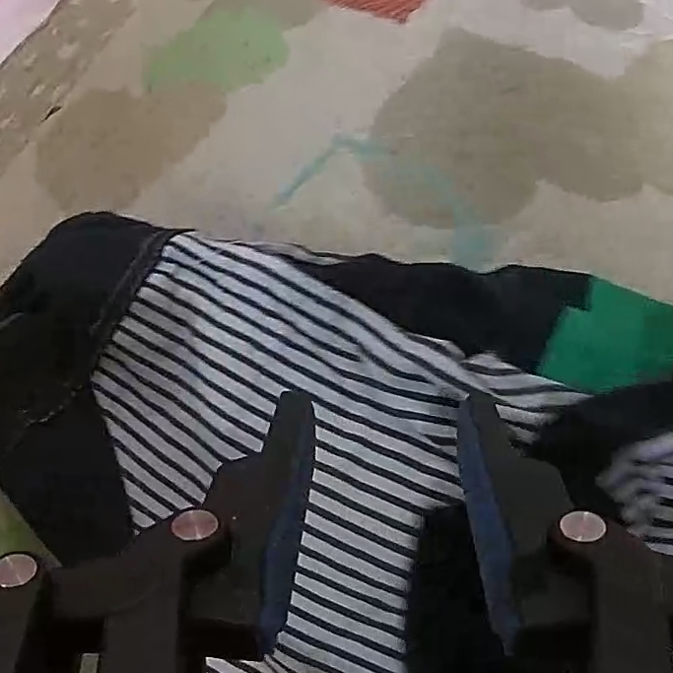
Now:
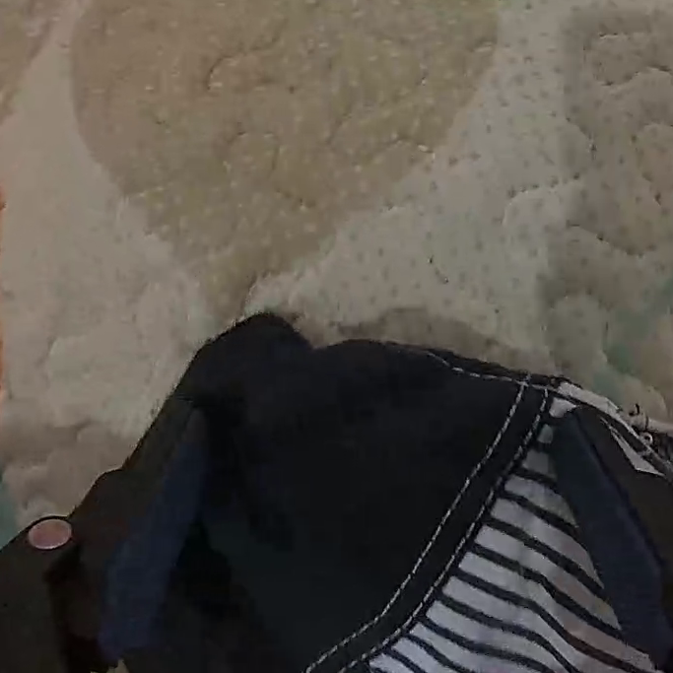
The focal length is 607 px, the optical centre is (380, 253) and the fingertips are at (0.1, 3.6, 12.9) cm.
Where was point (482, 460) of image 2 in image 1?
[130, 266]
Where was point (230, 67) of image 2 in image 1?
[107, 142]
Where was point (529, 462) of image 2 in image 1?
[160, 266]
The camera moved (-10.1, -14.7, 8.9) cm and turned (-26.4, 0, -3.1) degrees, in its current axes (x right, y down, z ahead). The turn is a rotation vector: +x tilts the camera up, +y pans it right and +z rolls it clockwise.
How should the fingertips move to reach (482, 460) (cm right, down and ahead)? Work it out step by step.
In image 1: (130, 266)
Lens distortion: large, but it mostly cancels out here
With the camera's turn undone = (130, 266) rotated by (26.4, 0, 3.1) degrees = (110, -48)
Disparity in y = -48 - 460 = -508 px
Pixels from centre = -48 - 253 = -301 px
Depth = (focal length × move down - pixels from centre × move ahead) / disparity = (607 × (-14.7) - (-301) × 8.9) / (-508) = (-8922.9 - (-2678.9)) / (-508) = -6244 / (-508) = 12.3 cm
Right of the camera ≈ 2.2 cm
Down from the camera ≈ 4.4 cm
From the fingertips = (right, down, depth) - fingertips = (2.2, 4.4, 12.3) - (0.1, 3.6, 12.9) = (2.1, 0.8, -0.6) cm
Between the fingers? maybe
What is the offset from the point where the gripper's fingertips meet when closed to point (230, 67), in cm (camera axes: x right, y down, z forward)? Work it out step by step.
In image 1: (107, 142)
Lens distortion: large, but it mostly cancels out here
With the camera's turn undone = (107, 142) rotated by (26.4, 0, 3.1) degrees = (59, -221)
Disparity in y = -221 - 67 = -288 px
Pixels from centre = -221 - 253 = -474 px
Depth = (focal length × move down - pixels from centre × move ahead) / disparity = (607 × (-14.7) - (-474) × 8.9) / (-288) = (-8922.9 - (-4218.6)) / (-288) = -4704.3 / (-288) = 16.3 cm
Right of the camera ≈ -4.3 cm
Down from the camera ≈ -5.3 cm
From the fingertips = (right, down, depth) - fingertips = (-4.3, -5.3, 16.3) - (0.1, 3.6, 12.9) = (-4.4, -8.9, 3.4) cm
Between the fingers? no
